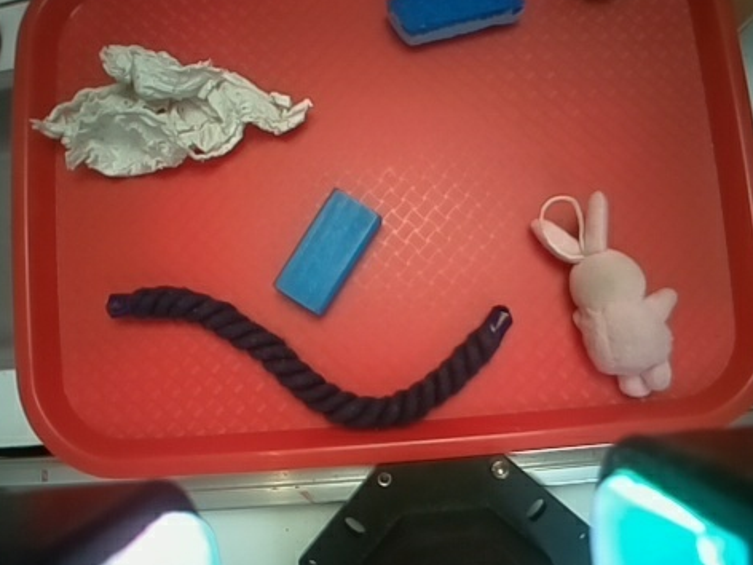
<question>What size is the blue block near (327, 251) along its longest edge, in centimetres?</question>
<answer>6.2 cm.</answer>
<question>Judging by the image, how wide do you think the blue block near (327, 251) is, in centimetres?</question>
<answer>2.9 cm.</answer>
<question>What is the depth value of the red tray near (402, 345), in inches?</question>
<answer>11.2 in.</answer>
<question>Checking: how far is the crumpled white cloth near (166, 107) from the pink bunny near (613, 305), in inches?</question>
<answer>10.2 in.</answer>
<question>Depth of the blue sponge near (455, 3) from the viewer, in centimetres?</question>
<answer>27.8 cm.</answer>
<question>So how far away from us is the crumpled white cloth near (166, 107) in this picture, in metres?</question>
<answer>0.280 m.</answer>
